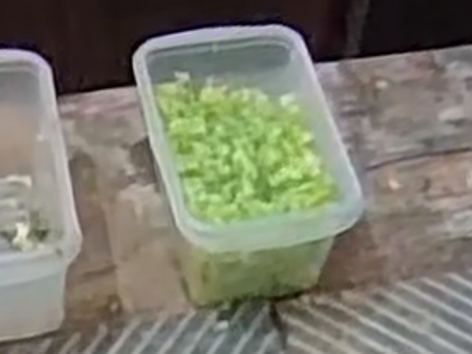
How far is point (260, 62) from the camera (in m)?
0.685
